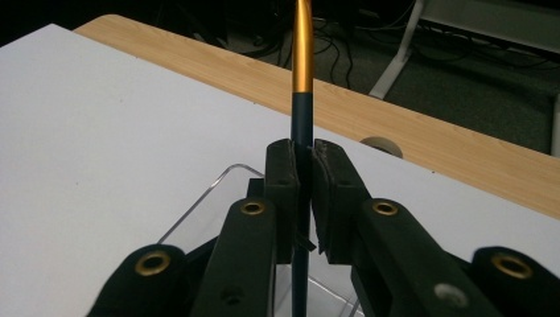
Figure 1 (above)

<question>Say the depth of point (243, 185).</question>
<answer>16 cm</answer>
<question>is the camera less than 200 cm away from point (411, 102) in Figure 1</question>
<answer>Yep</answer>
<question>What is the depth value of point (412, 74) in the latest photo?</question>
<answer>151 cm</answer>
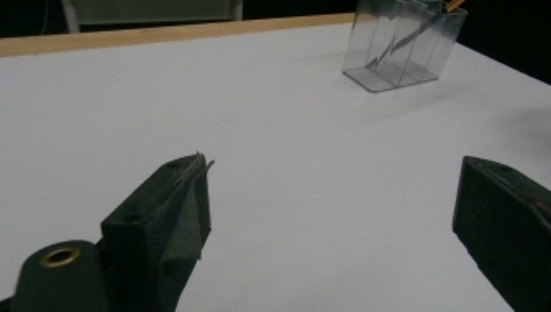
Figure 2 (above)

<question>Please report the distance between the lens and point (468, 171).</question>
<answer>9 cm</answer>
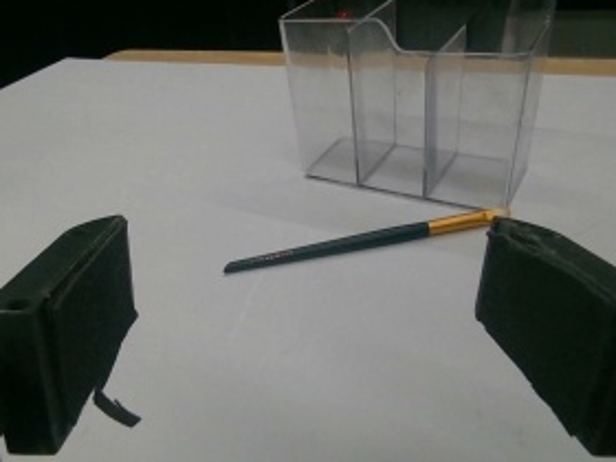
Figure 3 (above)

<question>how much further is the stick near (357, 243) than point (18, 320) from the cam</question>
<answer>19 cm</answer>
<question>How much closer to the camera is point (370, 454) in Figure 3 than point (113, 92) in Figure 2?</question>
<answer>17 cm</answer>
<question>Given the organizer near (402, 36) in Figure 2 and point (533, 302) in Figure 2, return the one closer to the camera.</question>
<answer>Point (533, 302) in Figure 2</answer>
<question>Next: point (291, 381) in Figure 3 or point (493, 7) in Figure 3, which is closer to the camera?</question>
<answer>Point (291, 381) in Figure 3</answer>
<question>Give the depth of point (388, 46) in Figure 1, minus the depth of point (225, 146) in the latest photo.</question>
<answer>131 cm</answer>
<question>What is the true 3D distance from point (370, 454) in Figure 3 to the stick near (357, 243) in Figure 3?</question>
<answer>11 cm</answer>
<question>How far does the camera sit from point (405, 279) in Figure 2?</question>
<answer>21 cm</answer>
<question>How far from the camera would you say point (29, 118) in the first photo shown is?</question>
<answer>33 cm</answer>
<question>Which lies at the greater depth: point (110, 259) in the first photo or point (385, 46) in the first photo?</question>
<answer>Point (385, 46) in the first photo</answer>
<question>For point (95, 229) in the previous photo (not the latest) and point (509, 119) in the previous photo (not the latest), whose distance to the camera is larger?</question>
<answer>Point (509, 119) in the previous photo (not the latest)</answer>
